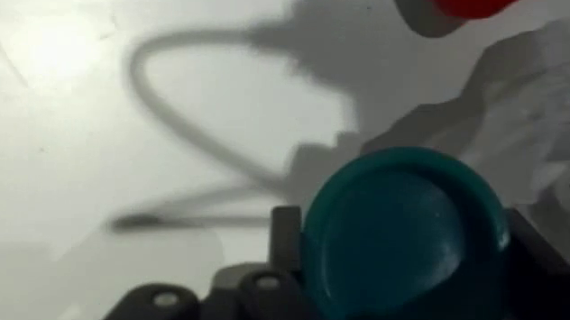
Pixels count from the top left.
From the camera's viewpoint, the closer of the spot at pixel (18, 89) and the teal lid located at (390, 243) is the teal lid located at (390, 243).
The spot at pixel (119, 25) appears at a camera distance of 322 mm.
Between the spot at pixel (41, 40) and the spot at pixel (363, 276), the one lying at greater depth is the spot at pixel (41, 40).
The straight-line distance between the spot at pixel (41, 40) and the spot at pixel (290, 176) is 140 mm.
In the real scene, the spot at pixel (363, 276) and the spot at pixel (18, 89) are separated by 233 mm, point to point.
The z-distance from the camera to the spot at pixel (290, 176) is 344 mm.
